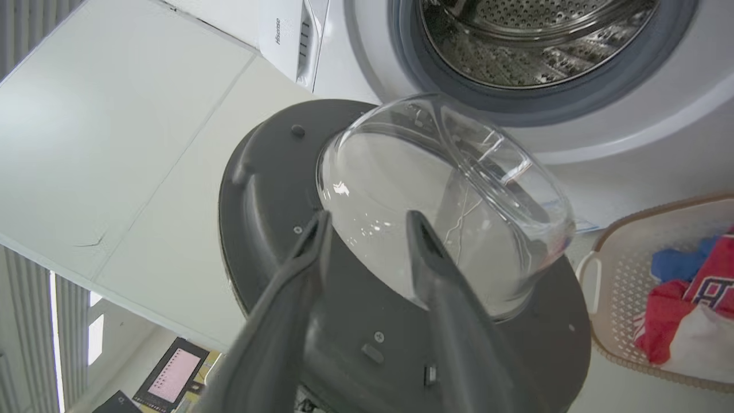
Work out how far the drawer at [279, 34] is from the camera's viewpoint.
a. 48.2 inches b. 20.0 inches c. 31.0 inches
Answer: b
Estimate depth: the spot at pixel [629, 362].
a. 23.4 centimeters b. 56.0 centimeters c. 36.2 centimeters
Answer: c
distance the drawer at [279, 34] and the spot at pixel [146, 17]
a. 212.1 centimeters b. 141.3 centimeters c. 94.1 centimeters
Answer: b
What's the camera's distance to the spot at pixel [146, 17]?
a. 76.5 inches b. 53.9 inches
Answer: b
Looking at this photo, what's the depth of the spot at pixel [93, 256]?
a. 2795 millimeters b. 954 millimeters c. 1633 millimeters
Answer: b
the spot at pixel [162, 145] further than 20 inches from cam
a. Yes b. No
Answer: a
